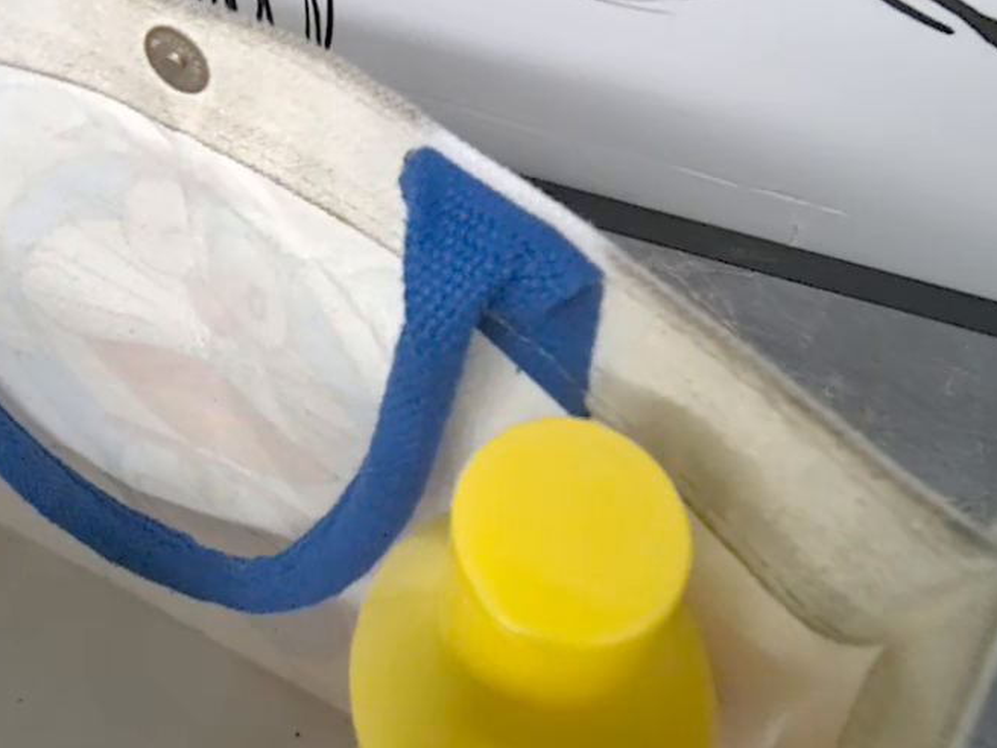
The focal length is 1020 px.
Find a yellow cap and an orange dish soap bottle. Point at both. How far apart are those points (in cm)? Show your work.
Yellow cap: at (564, 519), depth ≈ 11.9 cm
Orange dish soap bottle: at (534, 665), depth ≈ 11.6 cm
Difference across the image ≈ 1.5 cm
Depth difference = 11.9 - 11.6 = 0.3 cm
Straight-line distance = √(difference across the image² + depth difference²) = √(1.5² + 0.3²) = 1.5 cm
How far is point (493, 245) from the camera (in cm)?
15.5
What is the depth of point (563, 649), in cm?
11.2
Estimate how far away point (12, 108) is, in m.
0.223
